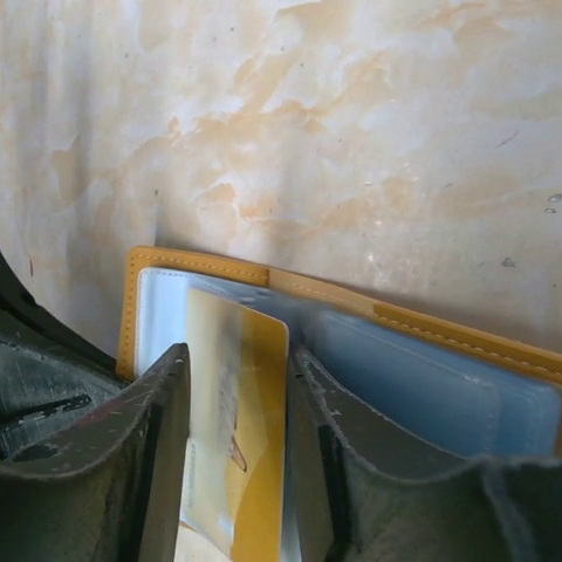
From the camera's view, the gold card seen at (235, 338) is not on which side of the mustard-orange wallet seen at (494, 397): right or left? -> right
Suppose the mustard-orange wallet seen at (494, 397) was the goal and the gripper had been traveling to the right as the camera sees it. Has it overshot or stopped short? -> stopped short
